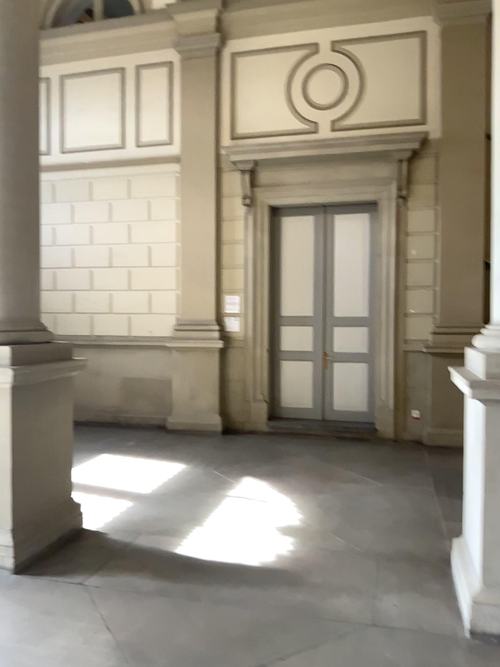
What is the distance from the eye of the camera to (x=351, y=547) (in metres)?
3.96

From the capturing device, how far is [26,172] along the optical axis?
3.88 metres

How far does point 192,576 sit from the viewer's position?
3.51 metres

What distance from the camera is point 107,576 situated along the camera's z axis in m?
3.51

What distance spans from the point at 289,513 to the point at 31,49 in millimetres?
4027

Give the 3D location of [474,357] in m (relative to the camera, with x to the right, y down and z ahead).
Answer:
(1.14, 0.16, 2.81)

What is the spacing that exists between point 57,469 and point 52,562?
674 mm

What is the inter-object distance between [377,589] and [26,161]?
3634 millimetres

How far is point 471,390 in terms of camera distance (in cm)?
289

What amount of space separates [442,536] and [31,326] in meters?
3.36

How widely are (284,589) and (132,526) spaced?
4.84ft

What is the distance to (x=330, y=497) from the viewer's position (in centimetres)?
494

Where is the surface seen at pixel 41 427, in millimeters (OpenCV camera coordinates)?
(-1451, 707, 3887)

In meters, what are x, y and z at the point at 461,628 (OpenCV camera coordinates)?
(1.11, 1.59, 2.92)

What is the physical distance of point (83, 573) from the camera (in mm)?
3543

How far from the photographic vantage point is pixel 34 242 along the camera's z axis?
3922 mm

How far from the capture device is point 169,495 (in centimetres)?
498
